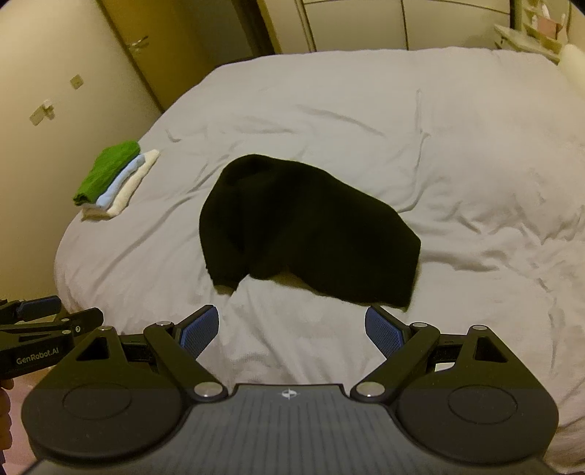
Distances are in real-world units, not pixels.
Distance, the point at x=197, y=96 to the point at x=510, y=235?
~137.4 centimeters
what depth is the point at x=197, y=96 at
~115.4 centimeters
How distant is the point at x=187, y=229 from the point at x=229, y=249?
~20.2 centimeters
